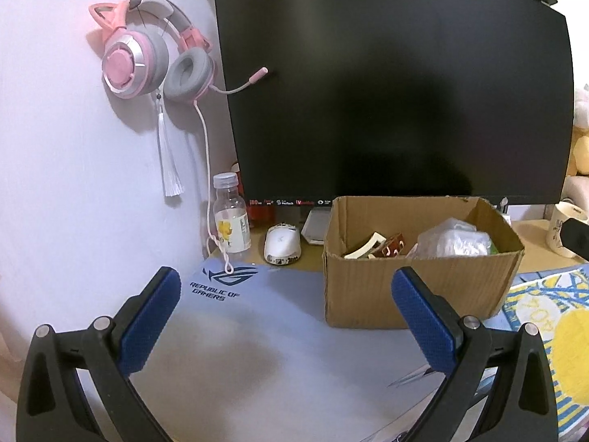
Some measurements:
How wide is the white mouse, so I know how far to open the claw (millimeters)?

about 59 millimeters

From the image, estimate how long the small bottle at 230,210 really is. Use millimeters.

about 148 millimeters

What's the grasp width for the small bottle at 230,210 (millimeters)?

about 53 millimeters

